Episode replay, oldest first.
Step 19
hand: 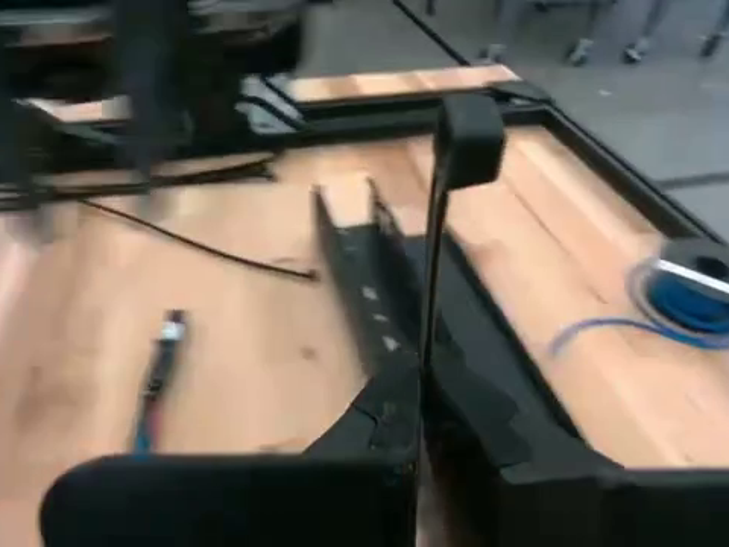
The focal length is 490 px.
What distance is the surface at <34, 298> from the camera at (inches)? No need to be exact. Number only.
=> 14
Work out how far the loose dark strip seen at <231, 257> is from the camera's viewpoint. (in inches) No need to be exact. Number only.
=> 15
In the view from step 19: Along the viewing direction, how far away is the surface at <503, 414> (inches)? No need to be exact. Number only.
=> 3
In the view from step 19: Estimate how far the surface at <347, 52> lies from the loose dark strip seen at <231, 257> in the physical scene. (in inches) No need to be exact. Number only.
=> 98
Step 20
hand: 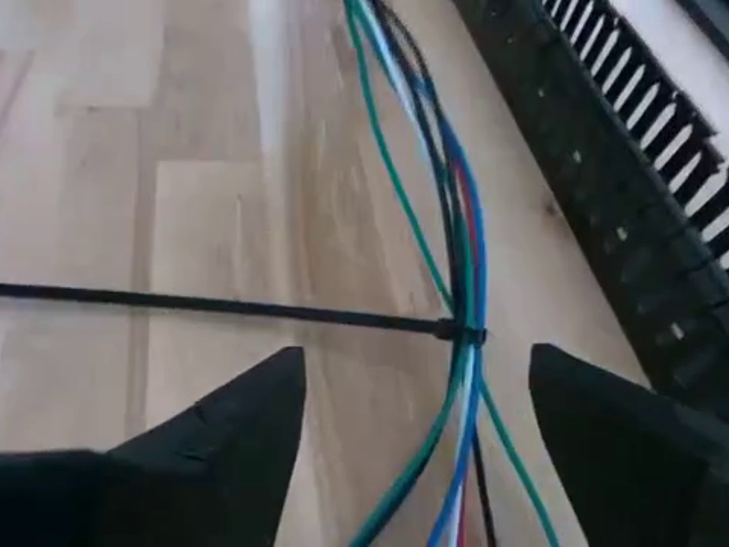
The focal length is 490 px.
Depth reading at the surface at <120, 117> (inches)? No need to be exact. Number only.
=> 9
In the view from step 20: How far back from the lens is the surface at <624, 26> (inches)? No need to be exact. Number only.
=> 9
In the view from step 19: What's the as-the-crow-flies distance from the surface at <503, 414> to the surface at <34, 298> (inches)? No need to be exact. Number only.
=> 15
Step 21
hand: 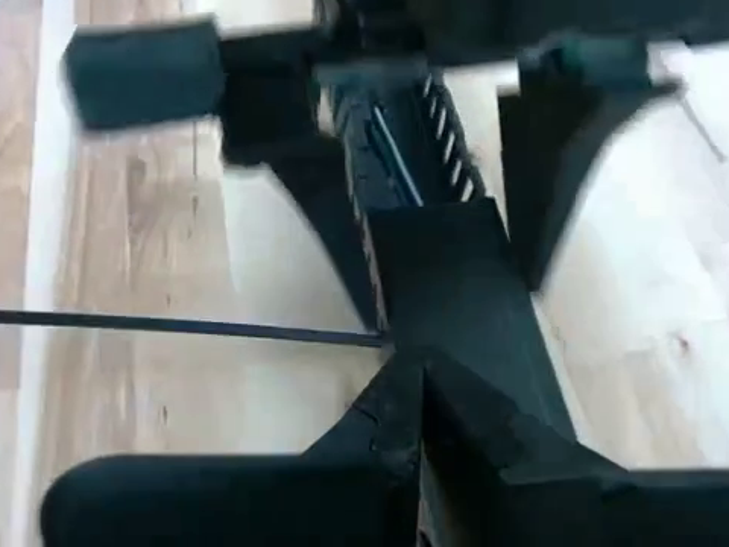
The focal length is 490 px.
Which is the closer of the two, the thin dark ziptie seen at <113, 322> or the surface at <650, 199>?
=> thin dark ziptie seen at <113, 322>
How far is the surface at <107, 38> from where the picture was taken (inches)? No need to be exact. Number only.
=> 4
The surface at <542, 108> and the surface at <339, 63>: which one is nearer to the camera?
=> surface at <339, 63>
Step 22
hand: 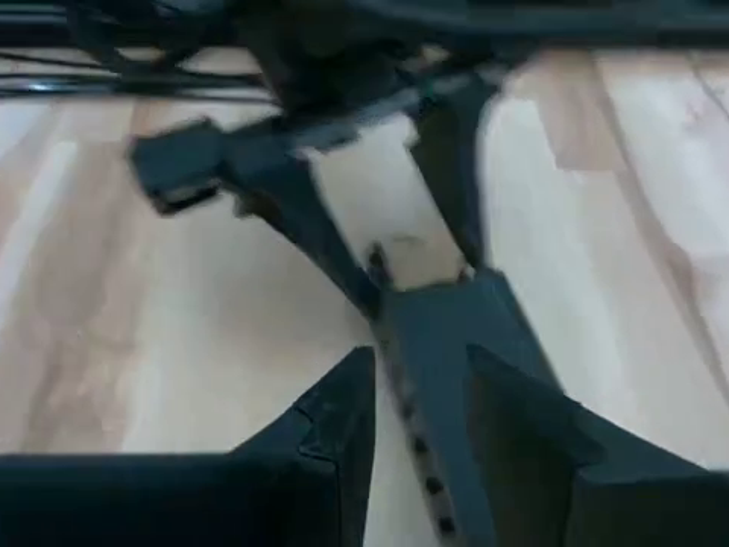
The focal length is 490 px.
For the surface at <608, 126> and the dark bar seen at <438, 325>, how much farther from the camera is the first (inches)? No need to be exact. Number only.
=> 5
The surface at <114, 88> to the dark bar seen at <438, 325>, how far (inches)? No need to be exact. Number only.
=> 11
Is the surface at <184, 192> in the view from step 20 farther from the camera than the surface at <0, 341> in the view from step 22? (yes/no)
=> No.
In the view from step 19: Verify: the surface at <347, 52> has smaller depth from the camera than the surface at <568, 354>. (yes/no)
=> No.
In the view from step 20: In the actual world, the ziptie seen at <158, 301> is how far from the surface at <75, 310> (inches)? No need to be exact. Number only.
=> 1
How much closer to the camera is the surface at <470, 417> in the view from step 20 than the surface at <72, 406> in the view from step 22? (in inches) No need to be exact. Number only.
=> 2
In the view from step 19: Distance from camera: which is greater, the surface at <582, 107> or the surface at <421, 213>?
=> surface at <582, 107>
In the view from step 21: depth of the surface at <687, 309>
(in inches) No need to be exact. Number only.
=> 9
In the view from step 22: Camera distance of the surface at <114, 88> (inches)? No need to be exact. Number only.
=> 13
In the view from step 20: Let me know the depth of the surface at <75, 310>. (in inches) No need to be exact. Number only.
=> 7
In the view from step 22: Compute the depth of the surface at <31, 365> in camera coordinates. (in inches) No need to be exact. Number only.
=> 9
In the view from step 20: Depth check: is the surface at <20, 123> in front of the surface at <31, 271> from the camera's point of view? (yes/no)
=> No.
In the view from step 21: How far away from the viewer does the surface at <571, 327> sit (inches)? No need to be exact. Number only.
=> 9
